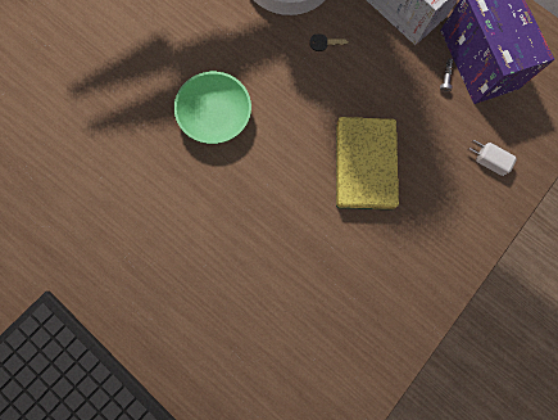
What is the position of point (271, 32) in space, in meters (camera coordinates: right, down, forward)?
(-0.010, -0.239, 0.610)

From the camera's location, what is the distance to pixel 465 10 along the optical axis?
0.549 metres

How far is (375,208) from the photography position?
22.17 inches

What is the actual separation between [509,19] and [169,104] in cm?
43.0

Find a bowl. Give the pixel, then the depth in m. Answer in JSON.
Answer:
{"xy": [212, 107], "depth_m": 0.584}

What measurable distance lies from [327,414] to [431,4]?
49.6 cm

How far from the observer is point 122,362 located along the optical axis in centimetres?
52.8

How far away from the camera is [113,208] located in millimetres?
561

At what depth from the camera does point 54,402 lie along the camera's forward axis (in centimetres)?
50.3

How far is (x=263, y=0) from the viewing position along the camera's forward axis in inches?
23.48

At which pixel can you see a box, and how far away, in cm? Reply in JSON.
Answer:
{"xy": [495, 41], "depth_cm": 52.7}

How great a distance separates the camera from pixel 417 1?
0.548 m

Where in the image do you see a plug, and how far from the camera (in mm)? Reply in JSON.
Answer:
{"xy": [494, 158], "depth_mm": 562}

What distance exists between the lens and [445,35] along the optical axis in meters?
0.607

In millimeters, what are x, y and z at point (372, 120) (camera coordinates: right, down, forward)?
(118, -113, 565)
